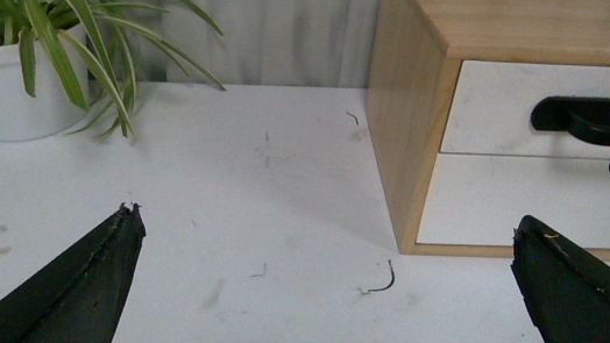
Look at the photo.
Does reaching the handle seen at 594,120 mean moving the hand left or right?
right

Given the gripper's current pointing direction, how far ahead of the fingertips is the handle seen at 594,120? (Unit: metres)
Close to 0.204 m.

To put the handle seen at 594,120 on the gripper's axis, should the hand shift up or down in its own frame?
It's down in the gripper's frame.

